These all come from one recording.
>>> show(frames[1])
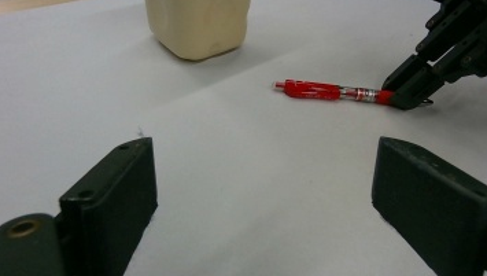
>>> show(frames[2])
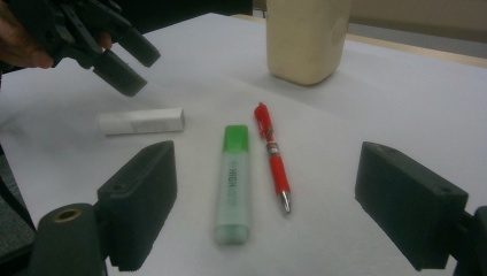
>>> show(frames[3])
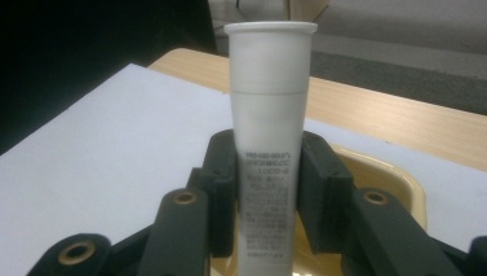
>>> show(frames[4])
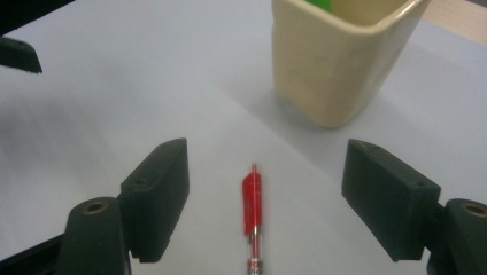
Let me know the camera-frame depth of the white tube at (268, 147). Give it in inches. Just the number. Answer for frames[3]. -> 3.1
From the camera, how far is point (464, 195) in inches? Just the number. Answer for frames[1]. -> 2.6
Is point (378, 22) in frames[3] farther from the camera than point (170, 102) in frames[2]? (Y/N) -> Y
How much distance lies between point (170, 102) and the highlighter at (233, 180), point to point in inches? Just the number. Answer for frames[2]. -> 6.7
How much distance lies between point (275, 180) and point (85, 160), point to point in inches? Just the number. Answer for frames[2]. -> 7.4
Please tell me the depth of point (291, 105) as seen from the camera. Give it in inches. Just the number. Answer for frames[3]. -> 3.0
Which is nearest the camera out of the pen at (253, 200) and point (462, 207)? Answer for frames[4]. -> point (462, 207)
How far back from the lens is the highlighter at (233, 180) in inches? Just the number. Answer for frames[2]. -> 7.8
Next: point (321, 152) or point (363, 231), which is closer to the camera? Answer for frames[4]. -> point (363, 231)
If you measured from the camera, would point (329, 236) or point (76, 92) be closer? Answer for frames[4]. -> point (329, 236)
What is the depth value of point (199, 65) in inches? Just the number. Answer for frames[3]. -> 18.0
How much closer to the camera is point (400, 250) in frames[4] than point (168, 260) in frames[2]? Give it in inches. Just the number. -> 3.8
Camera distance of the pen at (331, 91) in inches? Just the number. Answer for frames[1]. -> 10.6
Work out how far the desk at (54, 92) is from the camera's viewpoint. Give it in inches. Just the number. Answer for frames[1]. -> 9.6
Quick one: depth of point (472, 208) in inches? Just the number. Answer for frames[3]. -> 8.6
